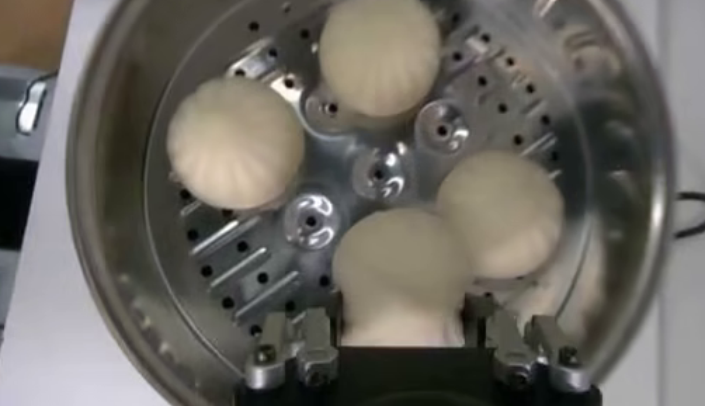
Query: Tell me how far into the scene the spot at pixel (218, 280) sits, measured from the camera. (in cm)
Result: 27.8 centimeters.
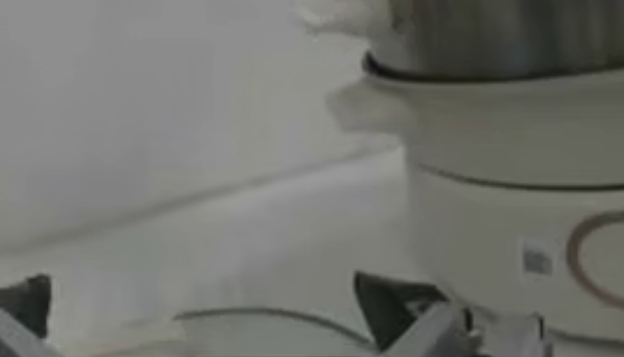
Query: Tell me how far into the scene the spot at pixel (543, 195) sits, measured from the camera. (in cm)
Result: 40.5 centimeters.
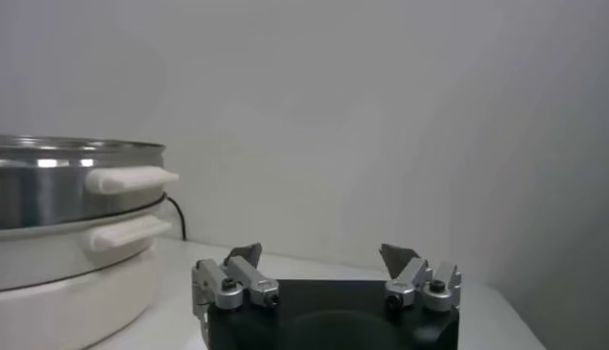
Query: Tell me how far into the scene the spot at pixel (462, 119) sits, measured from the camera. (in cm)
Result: 54.1 centimeters.
